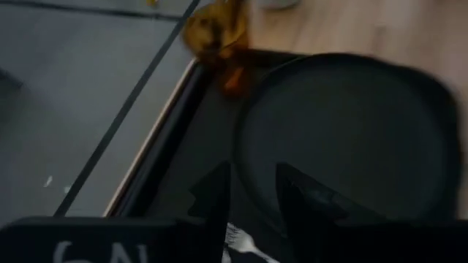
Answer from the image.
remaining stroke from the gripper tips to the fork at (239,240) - 5 inches
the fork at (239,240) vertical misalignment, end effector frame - 6 inches down
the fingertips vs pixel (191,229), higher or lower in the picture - higher
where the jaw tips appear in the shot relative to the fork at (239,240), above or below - above
